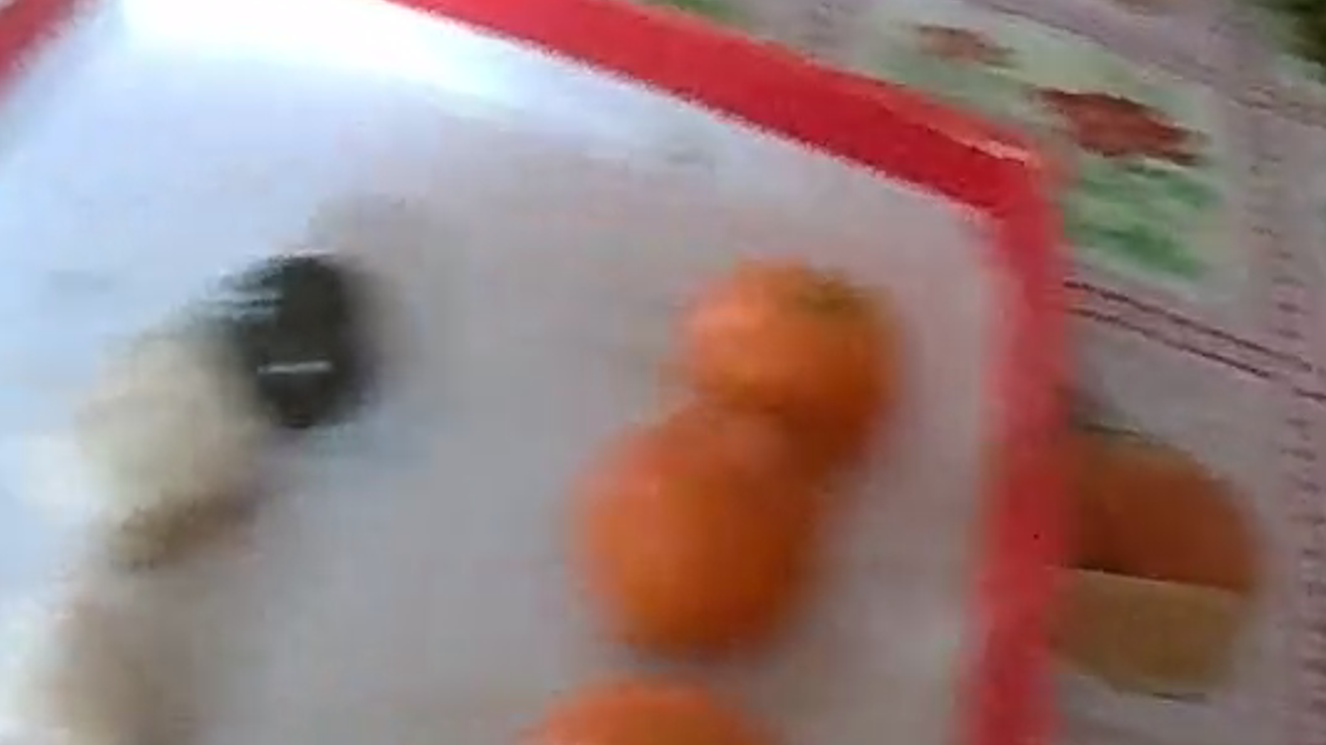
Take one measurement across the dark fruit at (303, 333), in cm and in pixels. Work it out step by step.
Real size ≈ 2.7 cm
Edges: (267, 260), (344, 415)
Size in pixels = √((344 - 267)² + (415 - 260)²) = 173 px
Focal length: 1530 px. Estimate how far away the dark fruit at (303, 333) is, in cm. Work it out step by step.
Depth = focal length × real size / size in pixels = 1530 × 2.7 / 173 = 23.9 cm
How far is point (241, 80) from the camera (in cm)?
29.1
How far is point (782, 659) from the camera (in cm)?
22.6
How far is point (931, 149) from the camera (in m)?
0.284
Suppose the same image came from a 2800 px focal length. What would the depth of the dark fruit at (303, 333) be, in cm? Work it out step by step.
Depth = focal length × real size / size in pixels = 2800 × 2.7 / 173 = 43.7 cm
